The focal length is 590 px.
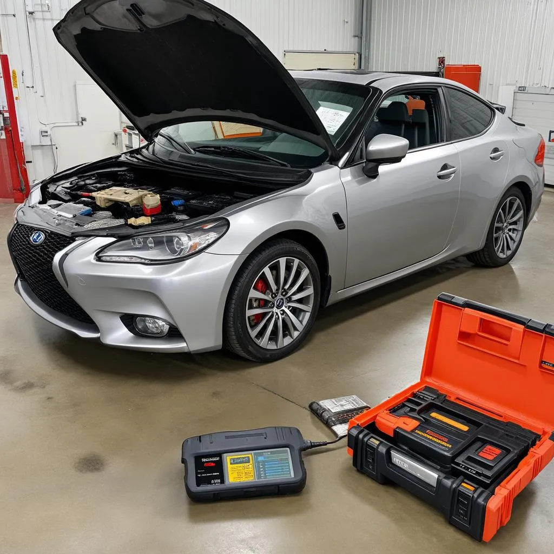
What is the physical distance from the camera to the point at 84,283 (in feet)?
8.82

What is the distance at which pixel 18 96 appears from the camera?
7.41 metres

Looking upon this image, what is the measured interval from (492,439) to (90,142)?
7.26m

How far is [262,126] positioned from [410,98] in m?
1.11

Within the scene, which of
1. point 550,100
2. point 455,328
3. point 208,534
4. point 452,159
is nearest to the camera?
point 208,534

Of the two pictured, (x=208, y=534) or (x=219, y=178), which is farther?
(x=219, y=178)

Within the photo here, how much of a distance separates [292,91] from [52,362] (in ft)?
6.14

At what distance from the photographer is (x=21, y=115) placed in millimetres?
7672

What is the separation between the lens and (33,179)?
7867 millimetres

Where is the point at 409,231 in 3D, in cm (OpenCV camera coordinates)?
(80, -27, 359)

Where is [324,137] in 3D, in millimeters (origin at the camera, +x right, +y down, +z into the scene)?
(245, -723, 3068)

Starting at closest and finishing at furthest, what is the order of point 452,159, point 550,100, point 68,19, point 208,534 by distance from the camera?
point 208,534
point 68,19
point 452,159
point 550,100

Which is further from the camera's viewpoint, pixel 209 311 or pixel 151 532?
pixel 209 311

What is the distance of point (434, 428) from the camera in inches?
90.0

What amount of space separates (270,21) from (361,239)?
23.8 ft

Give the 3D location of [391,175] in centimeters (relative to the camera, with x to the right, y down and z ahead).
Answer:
(66, -58, 340)

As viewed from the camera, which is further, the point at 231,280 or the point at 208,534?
the point at 231,280

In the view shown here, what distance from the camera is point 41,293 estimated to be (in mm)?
3070

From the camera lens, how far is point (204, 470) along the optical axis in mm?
2219

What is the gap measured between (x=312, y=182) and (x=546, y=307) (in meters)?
1.96

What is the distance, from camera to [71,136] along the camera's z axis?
800 centimetres

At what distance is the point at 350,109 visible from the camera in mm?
3375

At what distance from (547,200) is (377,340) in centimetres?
473
